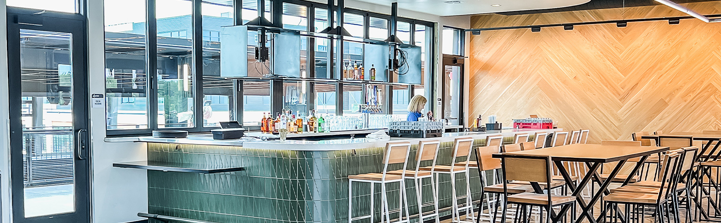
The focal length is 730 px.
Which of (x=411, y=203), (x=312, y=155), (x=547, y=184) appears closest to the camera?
(x=547, y=184)

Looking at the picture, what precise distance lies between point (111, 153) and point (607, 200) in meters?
4.50

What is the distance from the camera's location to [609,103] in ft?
37.5

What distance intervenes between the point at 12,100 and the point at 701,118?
9110 mm

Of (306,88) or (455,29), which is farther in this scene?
(455,29)

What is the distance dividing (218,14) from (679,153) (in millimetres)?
5022

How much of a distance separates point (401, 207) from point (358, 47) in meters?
4.26

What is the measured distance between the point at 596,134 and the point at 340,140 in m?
6.17

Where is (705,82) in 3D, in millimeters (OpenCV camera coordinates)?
(4981, -421, 10636)

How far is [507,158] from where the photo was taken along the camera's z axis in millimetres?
4972

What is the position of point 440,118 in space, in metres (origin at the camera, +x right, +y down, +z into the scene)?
(1.33, 0.11, 12.18)

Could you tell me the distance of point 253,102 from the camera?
8670 millimetres

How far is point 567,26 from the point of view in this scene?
10901 millimetres

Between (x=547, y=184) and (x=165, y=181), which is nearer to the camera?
(x=547, y=184)

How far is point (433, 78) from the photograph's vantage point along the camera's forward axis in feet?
38.9

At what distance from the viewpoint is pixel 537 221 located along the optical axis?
7.55 m

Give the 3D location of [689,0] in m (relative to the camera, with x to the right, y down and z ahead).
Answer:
(4.61, -1.56, 10.35)

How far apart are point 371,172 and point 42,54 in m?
3.13

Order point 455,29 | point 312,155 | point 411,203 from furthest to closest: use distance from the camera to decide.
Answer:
point 455,29 > point 411,203 > point 312,155

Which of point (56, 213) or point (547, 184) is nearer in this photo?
point (547, 184)

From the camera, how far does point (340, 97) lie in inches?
395

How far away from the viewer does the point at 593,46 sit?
37.8 feet

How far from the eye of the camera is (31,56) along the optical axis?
21.1 ft
